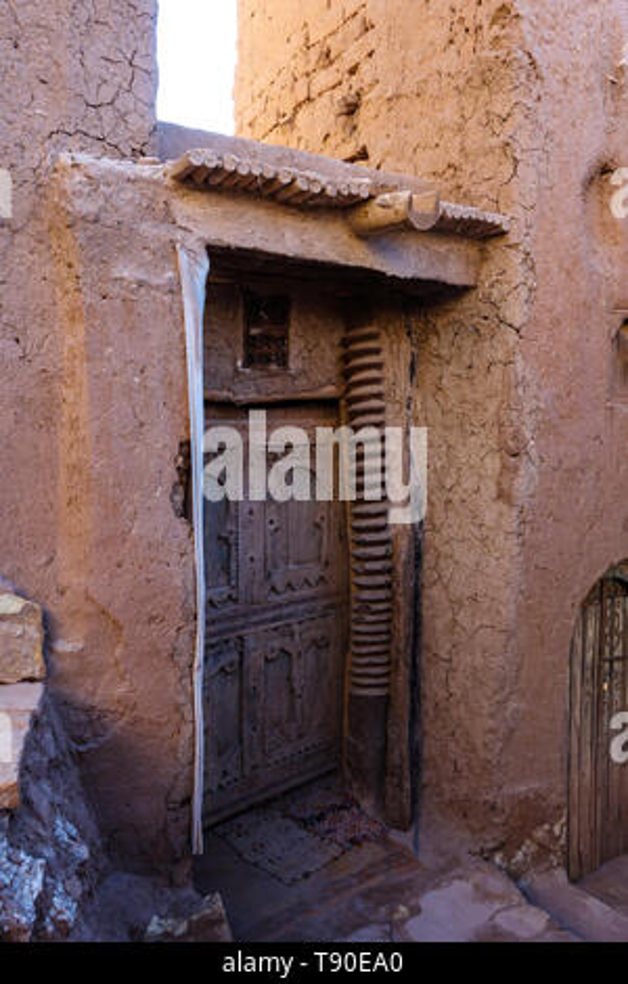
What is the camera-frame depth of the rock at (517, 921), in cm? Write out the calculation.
Edges: (494, 924), (549, 922)
Real size parallel to the image plane ≈ 24.2 cm
Size in pixels = √((549 - 494)² + (924 - 922)²) = 55 px
Focal length ≈ 770 px
Distance from the camera = focal length · real size / size in pixels = 770 · 24.2 / 55 = 338.8 cm
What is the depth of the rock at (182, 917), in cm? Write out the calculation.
Edges: (144, 933), (231, 933)
Real size parallel to the image plane ≈ 27.5 cm
Size in pixels = 231 - 144 = 87 px
Distance from the camera = focal length · real size / size in pixels = 770 · 27.5 / 87 = 243.4 cm
